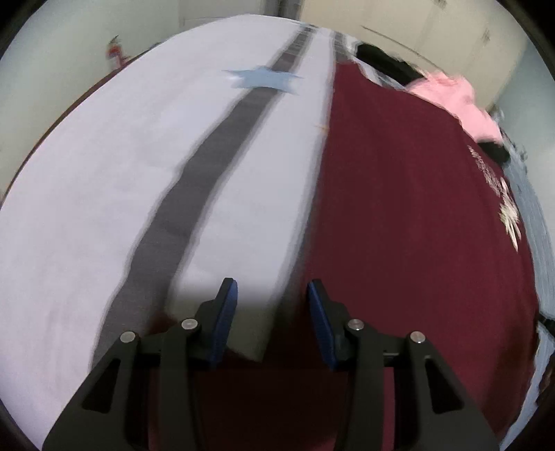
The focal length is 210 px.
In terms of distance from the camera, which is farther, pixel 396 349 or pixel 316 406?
pixel 316 406

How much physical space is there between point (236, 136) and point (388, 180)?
0.412 feet

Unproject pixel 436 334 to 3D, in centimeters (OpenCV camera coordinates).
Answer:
(11.5, 7.6, 10.1)

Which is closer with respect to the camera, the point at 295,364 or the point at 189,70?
the point at 295,364

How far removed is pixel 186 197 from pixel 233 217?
0.112ft

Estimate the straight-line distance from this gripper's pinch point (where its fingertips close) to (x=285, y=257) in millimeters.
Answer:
23

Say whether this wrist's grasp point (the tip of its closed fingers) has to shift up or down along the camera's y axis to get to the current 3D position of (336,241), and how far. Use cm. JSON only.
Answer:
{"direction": "up", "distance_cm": 2.6}

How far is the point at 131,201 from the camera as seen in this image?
123 mm

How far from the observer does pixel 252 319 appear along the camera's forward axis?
0.337 ft

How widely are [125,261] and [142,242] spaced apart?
1.6 centimetres

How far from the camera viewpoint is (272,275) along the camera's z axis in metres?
0.113

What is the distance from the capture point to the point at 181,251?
11.3cm

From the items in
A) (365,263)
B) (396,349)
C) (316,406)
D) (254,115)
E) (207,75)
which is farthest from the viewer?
(207,75)

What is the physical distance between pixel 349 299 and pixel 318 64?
0.302 meters

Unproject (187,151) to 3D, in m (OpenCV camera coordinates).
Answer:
(-0.062, -0.055, 0.143)

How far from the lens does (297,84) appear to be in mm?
199

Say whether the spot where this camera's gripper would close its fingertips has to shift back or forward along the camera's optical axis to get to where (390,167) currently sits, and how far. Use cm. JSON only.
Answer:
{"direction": "forward", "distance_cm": 2.5}

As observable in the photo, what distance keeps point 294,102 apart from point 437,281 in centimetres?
19.9

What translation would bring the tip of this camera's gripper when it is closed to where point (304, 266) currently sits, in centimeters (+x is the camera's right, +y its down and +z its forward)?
(1.9, -1.2, -1.3)

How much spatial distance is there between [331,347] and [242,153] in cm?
13.3

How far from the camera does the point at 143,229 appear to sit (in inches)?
4.53

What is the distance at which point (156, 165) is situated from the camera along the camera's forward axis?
13.7 centimetres

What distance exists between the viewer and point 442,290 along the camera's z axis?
0.113 metres

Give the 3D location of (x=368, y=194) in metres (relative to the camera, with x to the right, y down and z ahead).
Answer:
(0.070, -0.023, 0.141)

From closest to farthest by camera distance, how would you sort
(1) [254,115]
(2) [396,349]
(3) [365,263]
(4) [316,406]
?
(2) [396,349] → (4) [316,406] → (3) [365,263] → (1) [254,115]

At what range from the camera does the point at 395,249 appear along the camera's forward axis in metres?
0.125

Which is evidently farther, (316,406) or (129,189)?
(129,189)
